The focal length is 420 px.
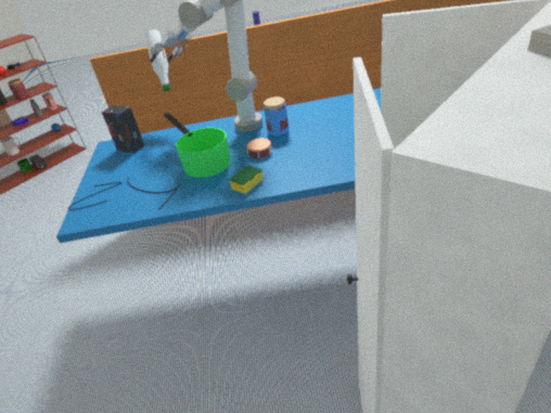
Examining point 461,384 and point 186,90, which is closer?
point 461,384

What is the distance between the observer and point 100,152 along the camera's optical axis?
161.6 centimetres

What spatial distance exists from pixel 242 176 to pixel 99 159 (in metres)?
0.650

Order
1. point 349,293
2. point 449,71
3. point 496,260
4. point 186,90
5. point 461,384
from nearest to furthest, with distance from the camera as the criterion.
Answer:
point 496,260, point 461,384, point 449,71, point 349,293, point 186,90

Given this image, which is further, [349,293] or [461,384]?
[349,293]

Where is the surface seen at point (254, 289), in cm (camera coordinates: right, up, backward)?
(-9.6, -36.7, -184.1)

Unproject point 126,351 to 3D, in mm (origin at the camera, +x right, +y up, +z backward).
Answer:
(-605, -588, -1663)

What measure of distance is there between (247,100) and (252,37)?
482 mm

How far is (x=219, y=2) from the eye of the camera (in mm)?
1310

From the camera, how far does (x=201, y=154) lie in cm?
131.2

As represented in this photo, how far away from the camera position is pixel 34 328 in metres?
1.815

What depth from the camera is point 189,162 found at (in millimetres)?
1340

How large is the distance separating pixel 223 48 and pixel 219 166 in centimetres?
75.7

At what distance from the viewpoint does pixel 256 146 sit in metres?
1.409

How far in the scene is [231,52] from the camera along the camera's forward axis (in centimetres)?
141.9

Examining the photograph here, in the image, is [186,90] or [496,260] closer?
[496,260]

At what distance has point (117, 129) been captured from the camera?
1525 mm

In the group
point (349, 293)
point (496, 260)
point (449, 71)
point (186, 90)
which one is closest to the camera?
point (496, 260)

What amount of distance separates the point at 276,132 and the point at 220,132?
0.207 m

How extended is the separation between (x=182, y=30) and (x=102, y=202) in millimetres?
636

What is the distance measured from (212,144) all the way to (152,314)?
825mm

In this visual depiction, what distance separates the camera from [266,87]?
199.0 centimetres

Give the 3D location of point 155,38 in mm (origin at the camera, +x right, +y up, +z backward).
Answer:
(-458, 641, -1571)
